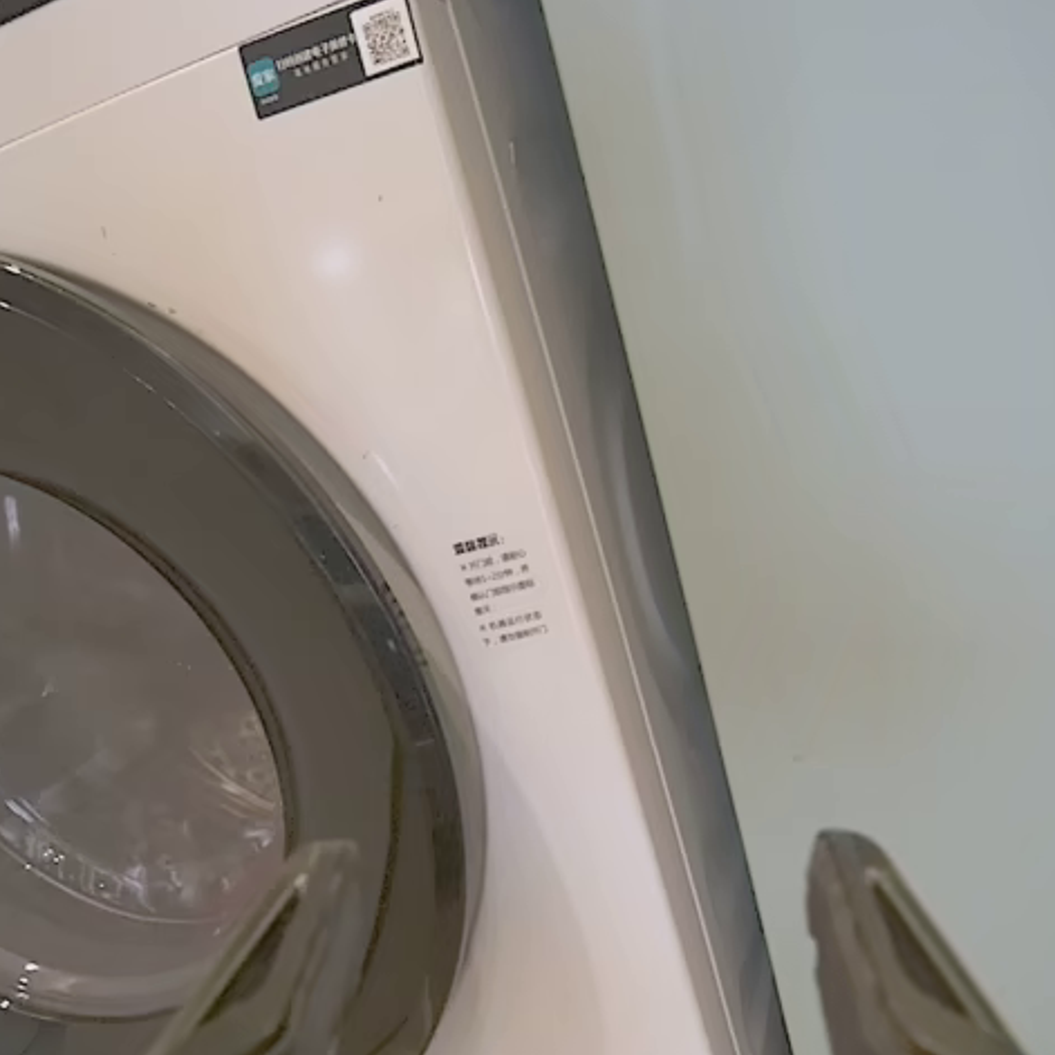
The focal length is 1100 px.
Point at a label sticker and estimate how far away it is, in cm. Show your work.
Pixel: (343, 45)
Edges: (247, 82), (412, 23)
Apparent span = √((412 - 247)² + (82 - 23)²) = 175 px
Physical span ≈ 6.6 cm
Distance = focal length · physical span / apparent span = 1100 · 6.6 / 175 = 41.5 cm
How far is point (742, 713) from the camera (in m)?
0.475
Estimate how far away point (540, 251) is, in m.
0.416
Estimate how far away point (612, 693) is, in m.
0.475
